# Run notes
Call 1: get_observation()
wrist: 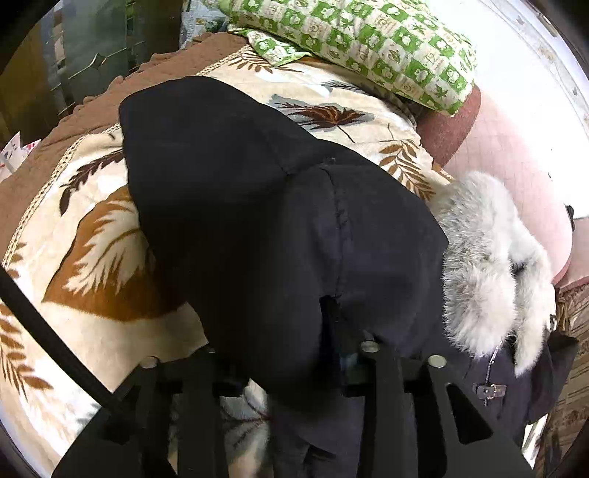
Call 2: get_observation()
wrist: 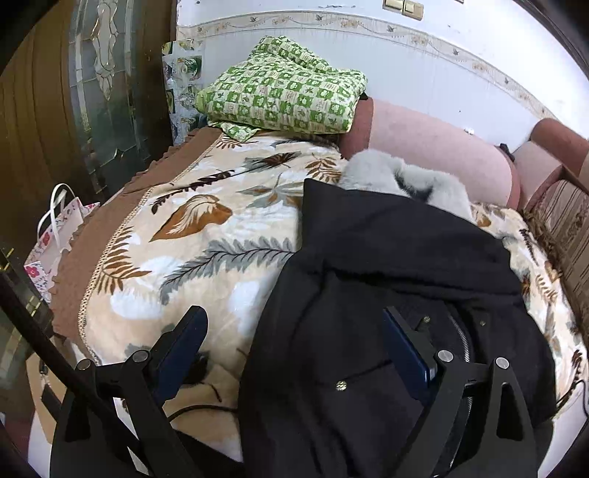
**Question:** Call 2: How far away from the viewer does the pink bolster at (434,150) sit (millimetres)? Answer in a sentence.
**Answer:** The depth of the pink bolster at (434,150) is 609 mm.

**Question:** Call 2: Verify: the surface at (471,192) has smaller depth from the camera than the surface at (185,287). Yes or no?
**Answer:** no

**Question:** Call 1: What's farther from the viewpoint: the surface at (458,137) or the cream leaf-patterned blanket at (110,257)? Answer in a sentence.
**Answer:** Of the surface at (458,137) and the cream leaf-patterned blanket at (110,257), the more distant from the viewpoint is the surface at (458,137).

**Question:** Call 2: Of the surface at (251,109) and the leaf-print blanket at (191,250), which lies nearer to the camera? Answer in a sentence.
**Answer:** Out of the surface at (251,109) and the leaf-print blanket at (191,250), closest to the camera is the leaf-print blanket at (191,250).

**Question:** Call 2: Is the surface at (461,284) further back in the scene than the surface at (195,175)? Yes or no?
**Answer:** no

